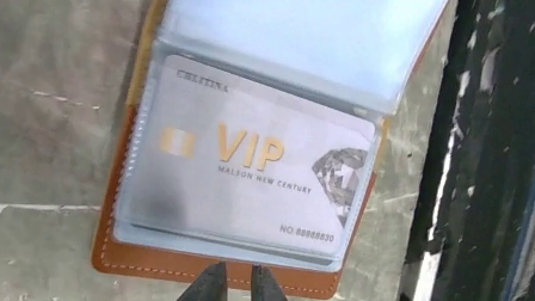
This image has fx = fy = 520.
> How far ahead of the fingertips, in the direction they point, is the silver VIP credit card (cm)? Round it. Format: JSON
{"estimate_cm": 5}
